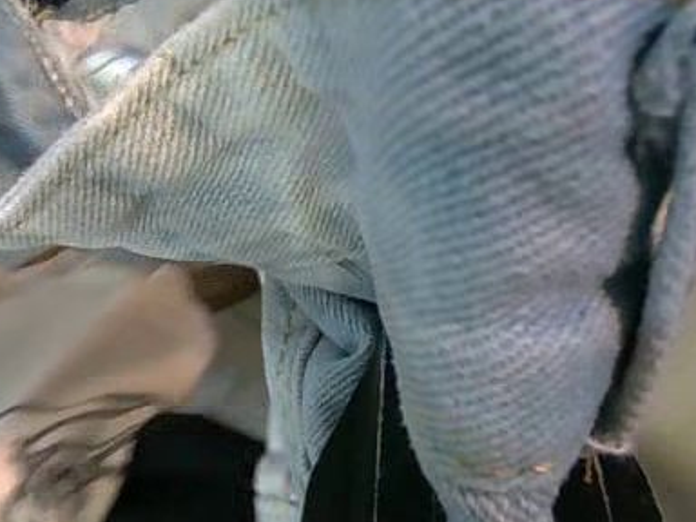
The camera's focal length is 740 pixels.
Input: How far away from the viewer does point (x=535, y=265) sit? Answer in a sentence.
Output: The range from the camera to point (x=535, y=265) is 2.1 in.
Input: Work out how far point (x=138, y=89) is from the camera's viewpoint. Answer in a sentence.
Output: The camera is separated from point (x=138, y=89) by 2.9 in.
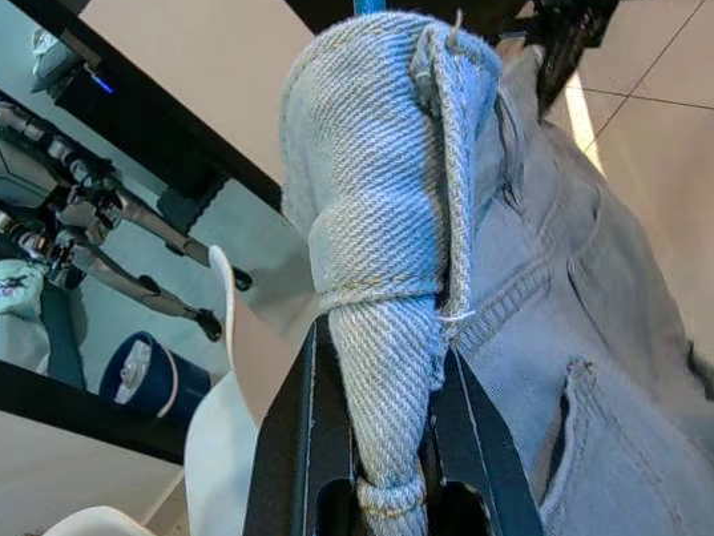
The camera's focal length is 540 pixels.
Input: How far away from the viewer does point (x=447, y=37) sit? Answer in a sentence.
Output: The range from the camera to point (x=447, y=37) is 2.9 in.
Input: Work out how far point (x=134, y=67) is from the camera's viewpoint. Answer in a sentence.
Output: The camera is separated from point (x=134, y=67) by 40.3 in.
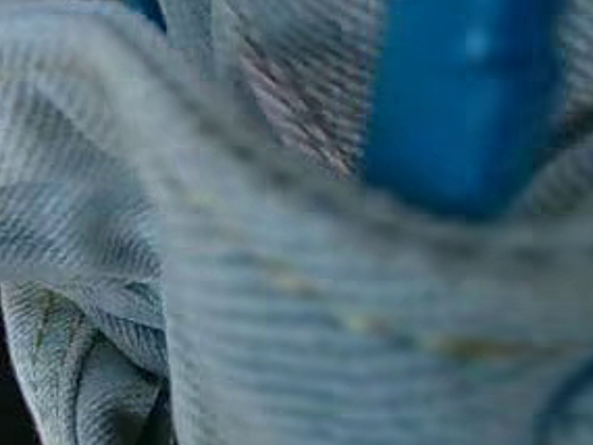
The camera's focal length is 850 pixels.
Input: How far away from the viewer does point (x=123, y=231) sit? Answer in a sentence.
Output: The range from the camera to point (x=123, y=231) is 3.0 in.
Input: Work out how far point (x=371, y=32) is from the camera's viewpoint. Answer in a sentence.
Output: The camera is separated from point (x=371, y=32) by 2.5 in.
